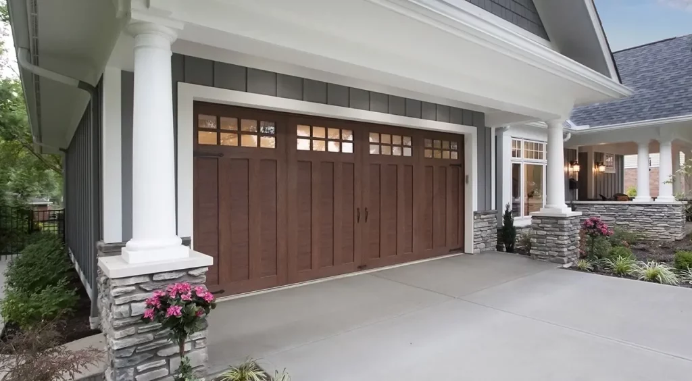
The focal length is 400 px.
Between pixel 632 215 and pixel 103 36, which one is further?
pixel 632 215

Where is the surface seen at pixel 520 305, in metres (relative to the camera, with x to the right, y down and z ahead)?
(1.94, 1.28, 4.45)

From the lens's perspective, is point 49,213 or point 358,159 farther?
point 49,213

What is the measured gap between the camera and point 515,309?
4305mm

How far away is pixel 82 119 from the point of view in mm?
5875

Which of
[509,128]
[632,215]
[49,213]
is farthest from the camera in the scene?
[49,213]

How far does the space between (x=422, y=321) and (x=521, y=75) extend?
3.51 metres

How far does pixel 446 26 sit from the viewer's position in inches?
147

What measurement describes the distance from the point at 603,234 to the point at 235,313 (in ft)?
19.3

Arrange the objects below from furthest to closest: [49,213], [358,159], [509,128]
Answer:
[49,213] > [509,128] > [358,159]

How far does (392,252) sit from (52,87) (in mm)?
5156

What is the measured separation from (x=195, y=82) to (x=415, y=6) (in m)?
2.43

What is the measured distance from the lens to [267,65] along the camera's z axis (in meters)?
4.61

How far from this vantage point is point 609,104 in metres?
10.7

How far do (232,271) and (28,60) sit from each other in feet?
9.46

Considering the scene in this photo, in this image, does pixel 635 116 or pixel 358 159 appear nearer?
pixel 358 159

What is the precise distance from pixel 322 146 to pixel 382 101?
4.15 ft

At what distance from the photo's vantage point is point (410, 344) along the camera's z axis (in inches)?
132

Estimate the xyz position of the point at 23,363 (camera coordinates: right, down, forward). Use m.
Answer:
(-2.04, 1.09, 2.52)

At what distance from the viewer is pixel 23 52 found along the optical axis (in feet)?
11.8

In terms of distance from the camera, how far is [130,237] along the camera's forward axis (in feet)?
12.4

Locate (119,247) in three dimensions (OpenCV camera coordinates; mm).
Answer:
(-2084, 525, 3664)

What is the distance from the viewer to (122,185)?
3.75m
